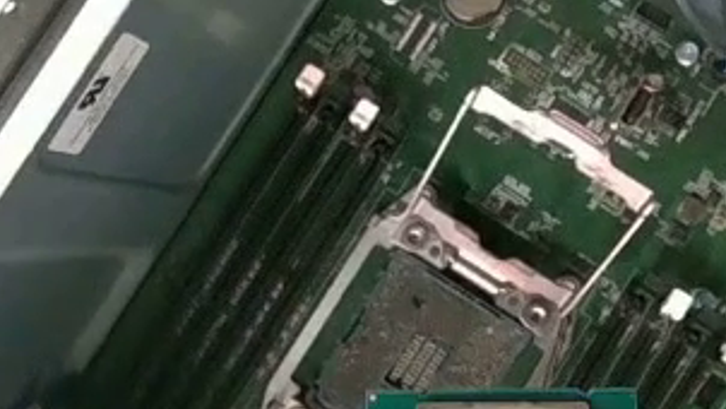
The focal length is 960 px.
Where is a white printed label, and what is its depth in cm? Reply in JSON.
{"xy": [111, 78], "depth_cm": 20.9}
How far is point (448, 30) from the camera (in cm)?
32.0
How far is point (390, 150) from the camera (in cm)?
31.2
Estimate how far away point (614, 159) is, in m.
0.316
